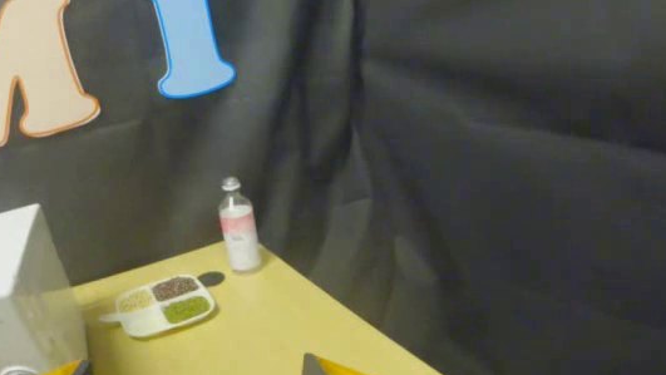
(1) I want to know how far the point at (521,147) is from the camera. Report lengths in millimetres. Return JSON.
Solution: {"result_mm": 699}
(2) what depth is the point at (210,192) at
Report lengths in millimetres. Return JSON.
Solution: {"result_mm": 794}
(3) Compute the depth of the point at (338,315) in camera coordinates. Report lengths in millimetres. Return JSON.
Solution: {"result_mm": 574}
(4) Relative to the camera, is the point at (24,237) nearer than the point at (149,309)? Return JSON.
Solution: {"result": true}
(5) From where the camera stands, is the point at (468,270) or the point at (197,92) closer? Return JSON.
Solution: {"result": "point at (197,92)"}
